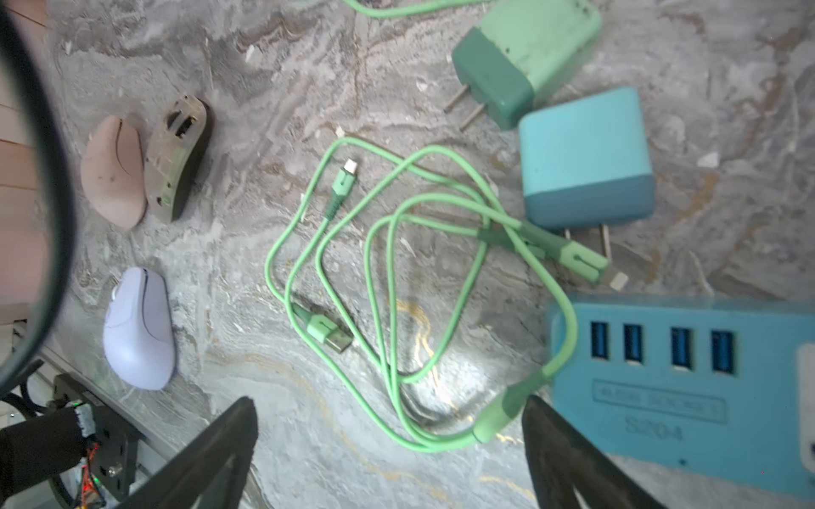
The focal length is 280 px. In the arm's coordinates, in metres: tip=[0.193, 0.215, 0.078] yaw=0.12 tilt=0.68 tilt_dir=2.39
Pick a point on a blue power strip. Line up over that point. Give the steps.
Blue power strip: pixel (683, 378)
Where the gripper would land: (452, 352)
Offset right in the picture ~ 0.086 m
Offset up in the picture ~ 0.012 m (as if seen from straight overhead; perspective puts the point's pixel below the landing spot)
Picture right, in the arm's axes = (cos(yaw), sin(yaw)) = (cos(0.12), sin(0.12)) = (0.993, 0.120)
Picture up, in the arm's axes = (-sin(yaw), cos(yaw)) = (-0.120, 0.993)
Move = offset right * picture right + offset up * picture up = 0.086 * (0.993, 0.120) + 0.012 * (-0.120, 0.993) = (0.084, 0.022) m
Target = tip + move = (0.193, 0.215) + (0.084, 0.022) = (0.277, 0.237) m
Distance to move = sqrt(0.084**2 + 0.022**2) = 0.087 m
Lined up already (within 0.02 m)? 0.087 >= 0.02, so no
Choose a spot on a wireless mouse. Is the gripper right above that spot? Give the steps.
Wireless mouse: pixel (176, 158)
Where the gripper would land: (452, 352)
Offset right in the picture ~ -0.231 m
Offset up in the picture ~ 0.129 m
Picture right, in the arm's axes = (cos(yaw), sin(yaw)) = (cos(0.12), sin(0.12)) = (0.993, 0.120)
Picture up, in the arm's axes = (-sin(yaw), cos(yaw)) = (-0.120, 0.993)
Move = offset right * picture right + offset up * picture up = -0.231 * (0.993, 0.120) + 0.129 * (-0.120, 0.993) = (-0.245, 0.100) m
Target = tip + move = (0.193, 0.215) + (-0.245, 0.100) = (-0.052, 0.315) m
Distance to move = sqrt((-0.245)**2 + 0.100**2) = 0.265 m
Lined up (within 0.02 m)? 0.265 >= 0.02, so no
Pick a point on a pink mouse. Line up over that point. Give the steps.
Pink mouse: pixel (114, 171)
Where the gripper would land: (452, 352)
Offset right in the picture ~ -0.327 m
Offset up in the picture ~ 0.129 m
Picture right, in the arm's axes = (cos(yaw), sin(yaw)) = (cos(0.12), sin(0.12)) = (0.993, 0.120)
Picture up, in the arm's axes = (-sin(yaw), cos(yaw)) = (-0.120, 0.993)
Move = offset right * picture right + offset up * picture up = -0.327 * (0.993, 0.120) + 0.129 * (-0.120, 0.993) = (-0.340, 0.089) m
Target = tip + move = (0.193, 0.215) + (-0.340, 0.089) = (-0.147, 0.304) m
Distance to move = sqrt((-0.340)**2 + 0.089**2) = 0.351 m
Lined up already (within 0.02 m)? 0.351 >= 0.02, so no
